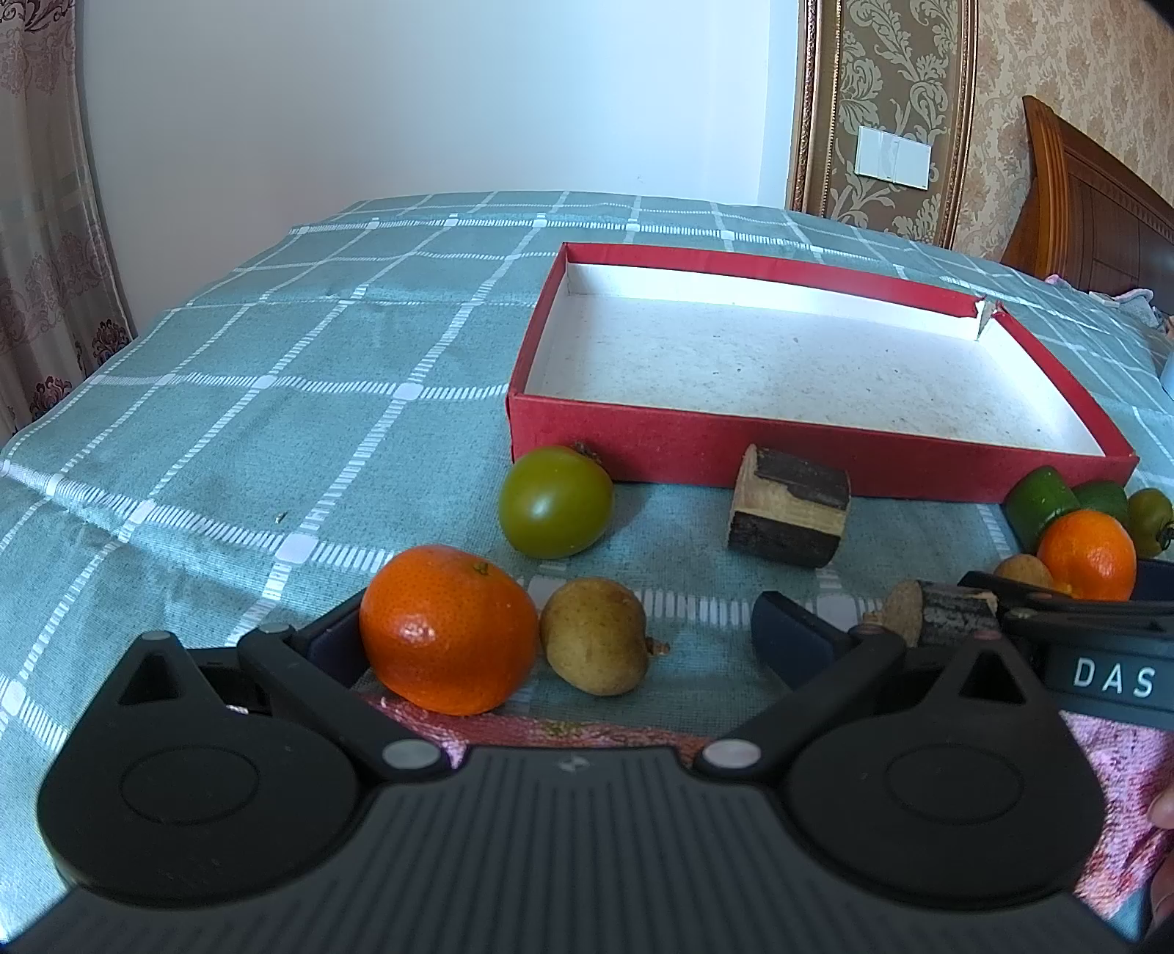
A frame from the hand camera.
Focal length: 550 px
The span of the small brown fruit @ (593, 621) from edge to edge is 24 millimetres.
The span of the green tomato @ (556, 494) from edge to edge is 33 millimetres.
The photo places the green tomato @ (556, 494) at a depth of 155 millimetres.
